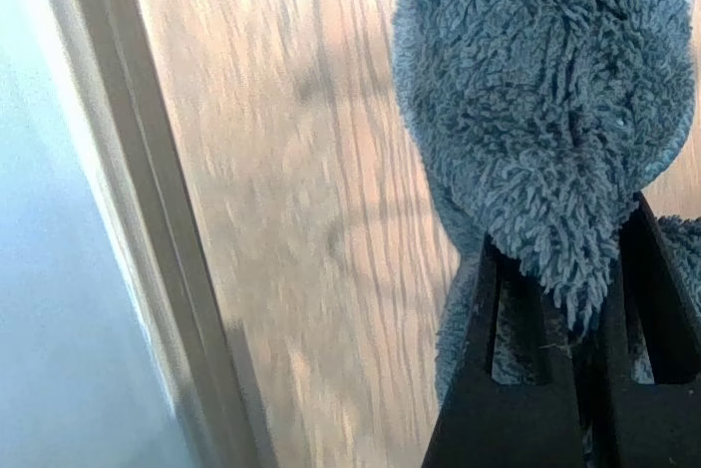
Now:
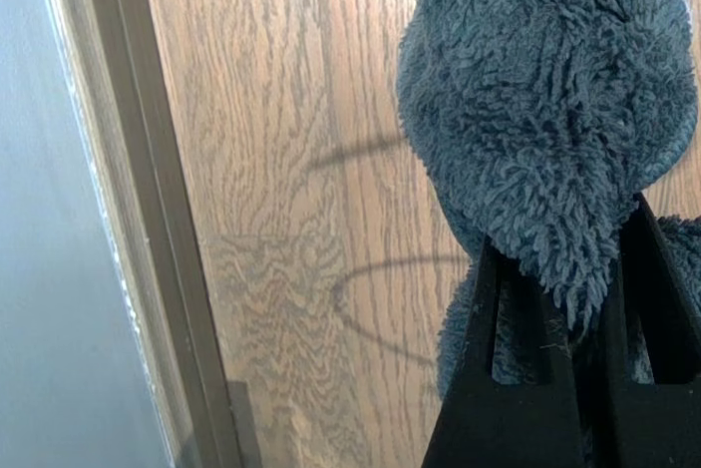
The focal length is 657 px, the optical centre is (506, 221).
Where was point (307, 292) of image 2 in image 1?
[302, 238]
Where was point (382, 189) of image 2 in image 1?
[376, 132]
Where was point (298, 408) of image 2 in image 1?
[297, 353]
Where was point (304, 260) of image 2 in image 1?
[298, 205]
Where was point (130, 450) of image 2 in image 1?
[128, 398]
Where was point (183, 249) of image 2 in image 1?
[172, 196]
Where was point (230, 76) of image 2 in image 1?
[212, 13]
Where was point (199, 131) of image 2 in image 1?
[182, 72]
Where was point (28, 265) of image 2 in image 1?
[8, 217]
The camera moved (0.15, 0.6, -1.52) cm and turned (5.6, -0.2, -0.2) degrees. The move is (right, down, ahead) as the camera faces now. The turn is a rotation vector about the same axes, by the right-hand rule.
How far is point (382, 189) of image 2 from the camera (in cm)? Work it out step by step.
Match in image 1: (376, 132)
Lens distortion: small
Corrected for the turn = (376, 132) rotated by (-5.6, 0.2, 0.2) degrees = (380, 196)
Parallax in y = 196 − 189 = 7 px, too small to triangulate
Depth ≈ 50.0 cm
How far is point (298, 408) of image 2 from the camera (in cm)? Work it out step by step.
Match in image 1: (297, 353)
Lens distortion: small
Corrected for the turn = (297, 353) rotated by (-5.6, 0.2, 0.2) degrees = (294, 420)
Parallax in y = 420 − 408 = 12 px
Pixels from centre = 420 − 221 = 199 px
Depth = (focal length × move down − pixels from centre × move ahead) / parallax = (657 × 0.6 − 199 × (-1.52)) / 12 = (394.2 − (-302.48)) / 12 = 696.68 / 12 = 58.1 cm
